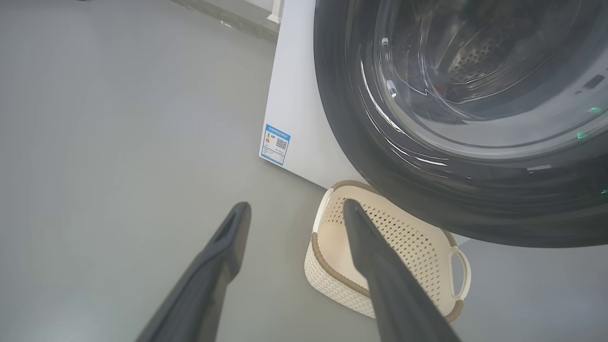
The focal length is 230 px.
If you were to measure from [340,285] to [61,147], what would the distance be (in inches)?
26.02

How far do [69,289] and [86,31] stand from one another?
0.973 meters

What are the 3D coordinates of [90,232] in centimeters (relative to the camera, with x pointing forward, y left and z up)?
(40.7, 38.6, -12.0)

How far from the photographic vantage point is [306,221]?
542 millimetres

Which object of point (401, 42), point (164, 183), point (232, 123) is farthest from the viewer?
point (232, 123)

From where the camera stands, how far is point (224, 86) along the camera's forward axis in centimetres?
81.4

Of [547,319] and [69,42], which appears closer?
[547,319]

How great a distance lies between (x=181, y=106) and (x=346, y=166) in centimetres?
52.0

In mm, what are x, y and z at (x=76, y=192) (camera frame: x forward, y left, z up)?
(446, 451, -53)

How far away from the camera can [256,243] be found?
47.4cm

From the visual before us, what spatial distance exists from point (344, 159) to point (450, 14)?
0.307 metres

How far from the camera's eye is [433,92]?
1.255ft

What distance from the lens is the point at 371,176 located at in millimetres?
385

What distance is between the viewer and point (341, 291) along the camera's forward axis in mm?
377

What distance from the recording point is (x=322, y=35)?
0.346m

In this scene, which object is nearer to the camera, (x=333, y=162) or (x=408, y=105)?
(x=408, y=105)

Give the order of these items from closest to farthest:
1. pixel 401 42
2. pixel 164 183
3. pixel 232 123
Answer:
pixel 401 42
pixel 164 183
pixel 232 123

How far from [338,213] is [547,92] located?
1.345 feet

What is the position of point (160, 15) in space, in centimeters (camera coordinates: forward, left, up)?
(106.7, 67.7, 71.2)

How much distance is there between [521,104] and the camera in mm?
348

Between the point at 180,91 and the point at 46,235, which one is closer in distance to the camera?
the point at 46,235

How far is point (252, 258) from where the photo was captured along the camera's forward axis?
0.453 meters

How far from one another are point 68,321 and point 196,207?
10.02 inches
